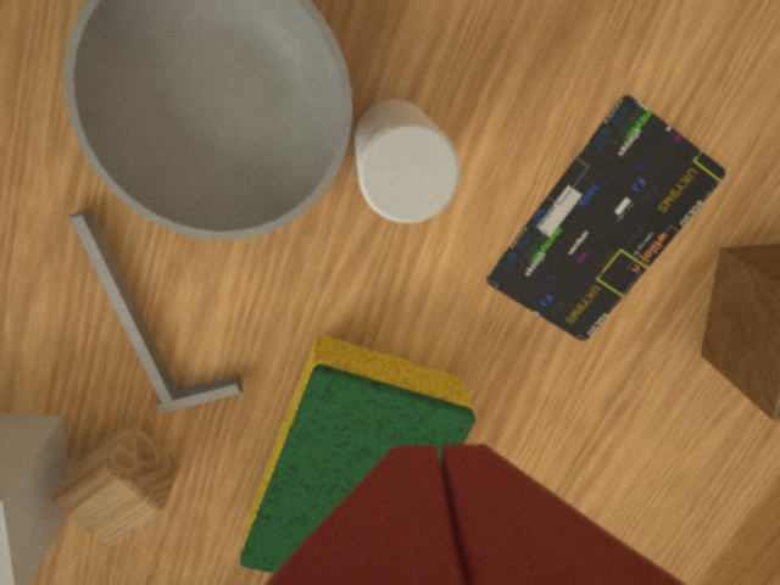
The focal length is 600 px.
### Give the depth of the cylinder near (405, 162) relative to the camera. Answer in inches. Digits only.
6.4

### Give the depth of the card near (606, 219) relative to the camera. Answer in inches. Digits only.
9.2

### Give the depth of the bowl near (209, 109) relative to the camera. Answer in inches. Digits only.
8.1

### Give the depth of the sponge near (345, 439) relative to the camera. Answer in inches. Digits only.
9.1

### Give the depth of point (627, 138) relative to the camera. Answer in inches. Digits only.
8.7

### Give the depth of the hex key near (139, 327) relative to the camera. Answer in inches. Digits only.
9.1

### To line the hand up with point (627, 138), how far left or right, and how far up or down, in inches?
right: 3.2 / up: 1.6

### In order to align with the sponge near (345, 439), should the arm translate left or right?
left

